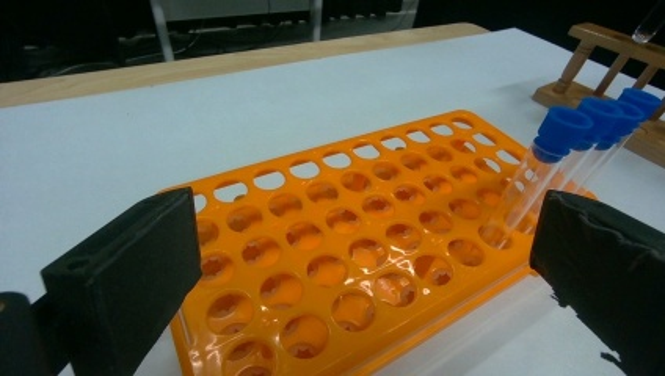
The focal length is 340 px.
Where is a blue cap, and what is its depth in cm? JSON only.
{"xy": [566, 124], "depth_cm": 13.0}
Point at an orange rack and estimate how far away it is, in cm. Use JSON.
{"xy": [350, 262], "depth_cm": 16.1}
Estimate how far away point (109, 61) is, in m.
1.525
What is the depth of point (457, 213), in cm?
19.7
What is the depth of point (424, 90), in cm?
40.1
